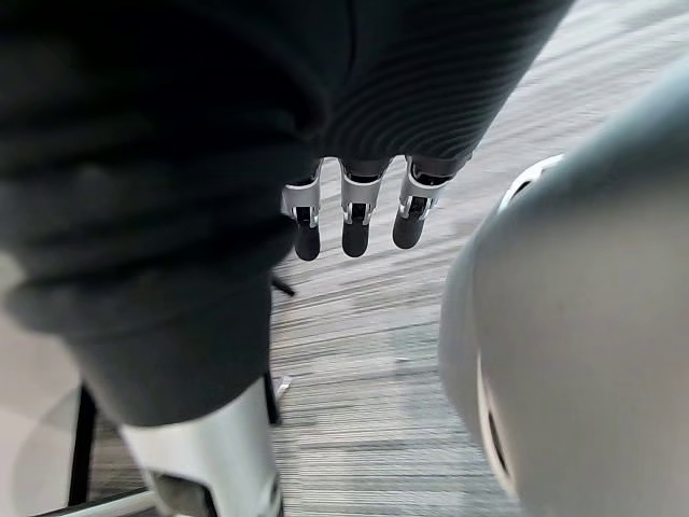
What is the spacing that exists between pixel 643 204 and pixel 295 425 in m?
0.668

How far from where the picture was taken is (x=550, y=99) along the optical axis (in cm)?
59.3

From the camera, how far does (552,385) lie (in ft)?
0.381

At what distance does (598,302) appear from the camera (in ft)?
0.333

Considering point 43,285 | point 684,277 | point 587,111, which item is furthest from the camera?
point 587,111

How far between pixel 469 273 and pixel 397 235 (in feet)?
0.138

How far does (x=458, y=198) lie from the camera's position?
62.0cm

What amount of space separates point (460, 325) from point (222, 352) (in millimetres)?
134

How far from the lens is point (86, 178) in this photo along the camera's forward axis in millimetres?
39

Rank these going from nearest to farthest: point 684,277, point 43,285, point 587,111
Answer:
point 43,285
point 684,277
point 587,111

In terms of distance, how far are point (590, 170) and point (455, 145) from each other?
0.179ft

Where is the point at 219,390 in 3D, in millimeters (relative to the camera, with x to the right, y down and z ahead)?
(-22, 22, 61)

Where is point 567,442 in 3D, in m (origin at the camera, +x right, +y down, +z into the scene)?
(0.084, 0.062, 0.116)

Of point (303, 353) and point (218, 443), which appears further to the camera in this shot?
point (303, 353)

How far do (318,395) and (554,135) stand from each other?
0.653 m

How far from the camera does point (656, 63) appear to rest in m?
0.531

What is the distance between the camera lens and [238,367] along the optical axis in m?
0.062

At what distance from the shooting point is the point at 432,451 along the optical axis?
53.3cm

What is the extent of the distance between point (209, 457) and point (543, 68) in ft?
2.662

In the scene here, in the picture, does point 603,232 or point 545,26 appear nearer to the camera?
point 545,26

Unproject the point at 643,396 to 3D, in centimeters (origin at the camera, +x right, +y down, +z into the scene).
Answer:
(8.9, 3.6, 9.1)

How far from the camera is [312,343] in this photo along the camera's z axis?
0.676 metres

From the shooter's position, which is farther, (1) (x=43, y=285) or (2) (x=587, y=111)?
(2) (x=587, y=111)
